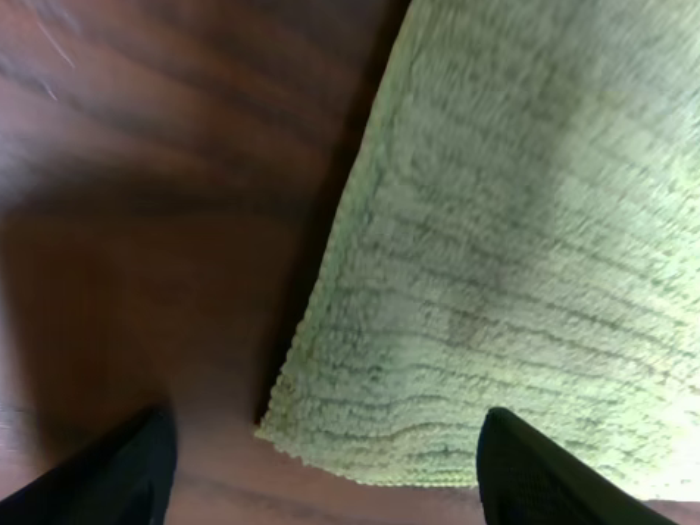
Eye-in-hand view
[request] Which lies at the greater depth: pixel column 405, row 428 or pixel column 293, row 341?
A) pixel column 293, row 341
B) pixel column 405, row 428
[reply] B
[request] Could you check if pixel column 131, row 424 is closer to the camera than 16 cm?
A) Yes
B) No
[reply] A
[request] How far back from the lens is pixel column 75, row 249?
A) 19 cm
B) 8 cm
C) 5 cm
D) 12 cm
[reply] B
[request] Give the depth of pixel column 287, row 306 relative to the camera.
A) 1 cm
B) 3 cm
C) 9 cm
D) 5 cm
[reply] C
